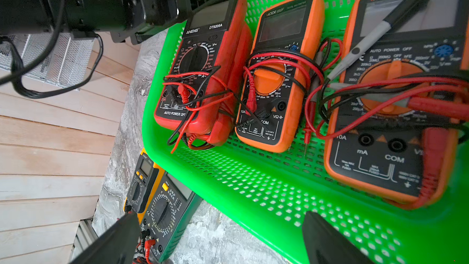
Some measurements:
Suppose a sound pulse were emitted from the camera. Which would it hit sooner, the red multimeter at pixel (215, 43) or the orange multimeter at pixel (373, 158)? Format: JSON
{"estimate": "the orange multimeter"}
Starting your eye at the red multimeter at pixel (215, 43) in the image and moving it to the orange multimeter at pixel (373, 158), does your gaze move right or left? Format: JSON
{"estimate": "right"}
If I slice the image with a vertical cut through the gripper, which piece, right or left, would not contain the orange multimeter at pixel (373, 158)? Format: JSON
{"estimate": "left"}
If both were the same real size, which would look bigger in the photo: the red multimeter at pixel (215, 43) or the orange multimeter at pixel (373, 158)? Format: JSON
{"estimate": "the orange multimeter"}
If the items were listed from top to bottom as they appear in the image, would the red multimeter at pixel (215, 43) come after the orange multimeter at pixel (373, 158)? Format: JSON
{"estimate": "no"}
